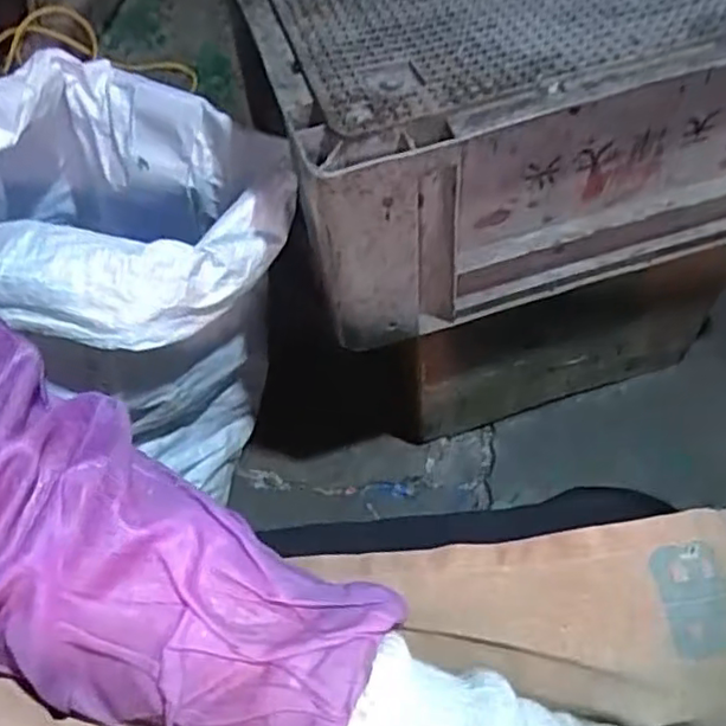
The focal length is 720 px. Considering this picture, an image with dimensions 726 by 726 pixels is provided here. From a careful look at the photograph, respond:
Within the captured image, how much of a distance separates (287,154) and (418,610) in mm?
448

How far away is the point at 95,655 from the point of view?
9.93 inches

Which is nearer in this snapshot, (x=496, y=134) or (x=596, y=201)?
(x=496, y=134)

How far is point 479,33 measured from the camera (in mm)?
532

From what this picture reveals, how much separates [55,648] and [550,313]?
0.548 metres

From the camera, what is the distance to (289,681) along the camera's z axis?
9.80 inches

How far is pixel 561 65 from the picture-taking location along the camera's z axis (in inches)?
19.34

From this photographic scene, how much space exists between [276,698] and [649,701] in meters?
0.148

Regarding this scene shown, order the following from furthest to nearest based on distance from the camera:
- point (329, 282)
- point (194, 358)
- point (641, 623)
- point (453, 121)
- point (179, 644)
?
1. point (194, 358)
2. point (329, 282)
3. point (453, 121)
4. point (641, 623)
5. point (179, 644)

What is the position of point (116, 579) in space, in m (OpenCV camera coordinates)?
(-0.088, 0.077, 0.255)

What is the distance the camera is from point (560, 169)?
0.542 metres

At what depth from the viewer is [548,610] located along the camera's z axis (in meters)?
0.293

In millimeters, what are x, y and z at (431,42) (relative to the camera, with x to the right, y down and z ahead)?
(50, -233, 535)

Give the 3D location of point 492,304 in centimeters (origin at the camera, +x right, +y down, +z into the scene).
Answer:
(11.0, -4.9, 62.0)

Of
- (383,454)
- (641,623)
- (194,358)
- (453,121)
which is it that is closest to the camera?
(641,623)

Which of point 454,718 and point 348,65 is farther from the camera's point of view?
point 348,65

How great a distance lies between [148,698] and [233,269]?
1.188ft

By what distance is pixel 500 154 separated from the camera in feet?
1.684

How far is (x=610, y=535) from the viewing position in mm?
301

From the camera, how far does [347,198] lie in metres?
0.479

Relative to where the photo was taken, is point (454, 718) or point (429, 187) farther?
point (429, 187)

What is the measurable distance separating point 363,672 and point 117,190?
661 millimetres

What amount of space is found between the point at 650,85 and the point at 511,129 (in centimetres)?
9.8
